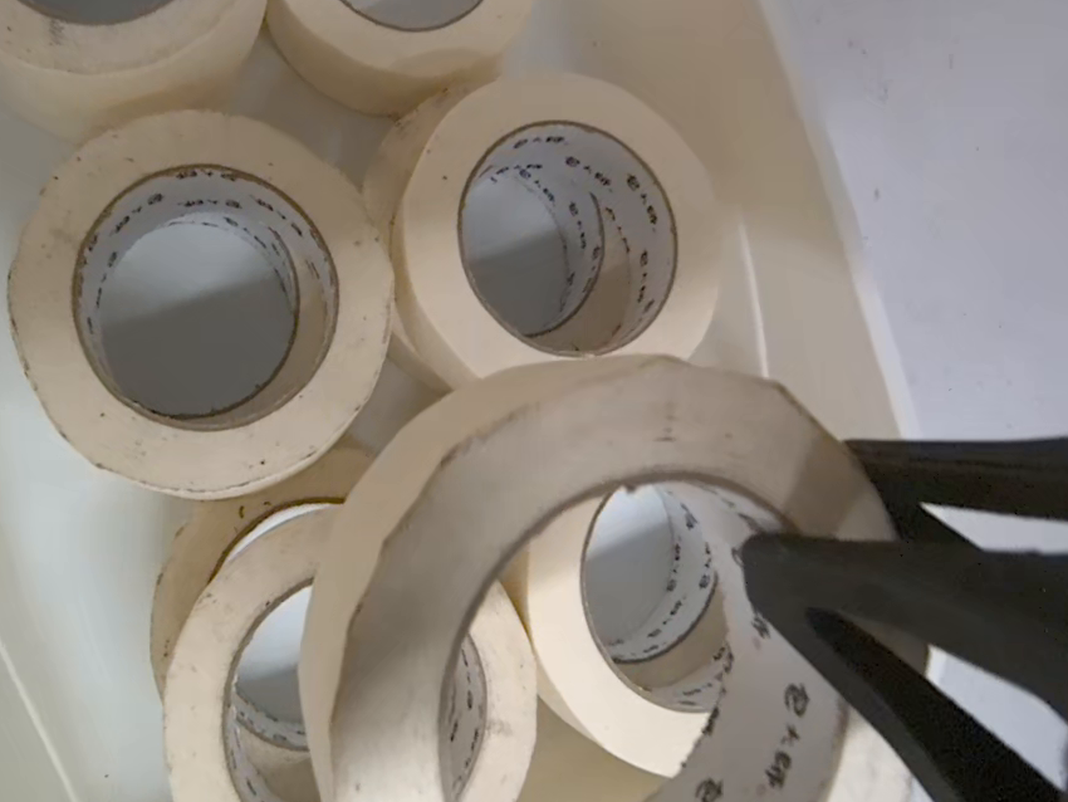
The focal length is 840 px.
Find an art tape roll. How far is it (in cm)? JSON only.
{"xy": [177, 167], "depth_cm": 26.7}
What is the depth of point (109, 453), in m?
0.251
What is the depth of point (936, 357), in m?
0.401
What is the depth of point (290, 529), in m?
0.259
